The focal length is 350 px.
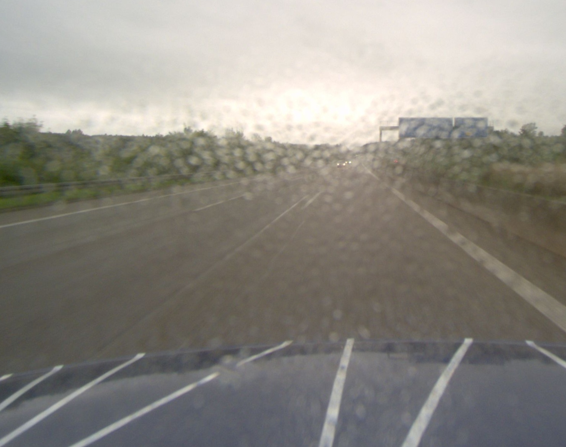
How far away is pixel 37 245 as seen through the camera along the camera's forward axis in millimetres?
8846

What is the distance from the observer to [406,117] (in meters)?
54.7

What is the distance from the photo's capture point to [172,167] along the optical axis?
110 feet

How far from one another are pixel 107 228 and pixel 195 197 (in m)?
7.84

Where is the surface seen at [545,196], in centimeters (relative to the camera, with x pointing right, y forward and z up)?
(483, 563, 44)

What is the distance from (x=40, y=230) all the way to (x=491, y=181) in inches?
475

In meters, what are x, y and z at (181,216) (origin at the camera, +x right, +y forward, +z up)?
(-3.12, 12.37, 0.33)

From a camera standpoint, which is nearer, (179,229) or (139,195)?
(179,229)

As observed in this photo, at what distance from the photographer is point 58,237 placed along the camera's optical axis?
9.67 m

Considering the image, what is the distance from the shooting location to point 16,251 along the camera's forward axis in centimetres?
847

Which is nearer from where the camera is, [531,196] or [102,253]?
[531,196]

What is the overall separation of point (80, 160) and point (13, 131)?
473cm

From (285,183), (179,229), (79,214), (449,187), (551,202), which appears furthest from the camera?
(285,183)

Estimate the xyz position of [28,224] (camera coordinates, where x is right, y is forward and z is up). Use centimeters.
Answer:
(-719, 1211, 14)

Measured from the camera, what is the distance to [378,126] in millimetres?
56126

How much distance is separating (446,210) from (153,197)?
14.7m

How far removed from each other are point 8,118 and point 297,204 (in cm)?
2761

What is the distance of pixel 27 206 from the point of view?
15.4 meters

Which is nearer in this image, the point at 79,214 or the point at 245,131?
the point at 79,214

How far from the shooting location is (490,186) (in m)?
8.90

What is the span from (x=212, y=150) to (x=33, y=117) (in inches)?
663

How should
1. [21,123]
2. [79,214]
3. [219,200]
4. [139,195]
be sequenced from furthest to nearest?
[21,123], [139,195], [219,200], [79,214]

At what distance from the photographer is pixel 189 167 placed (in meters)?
36.9
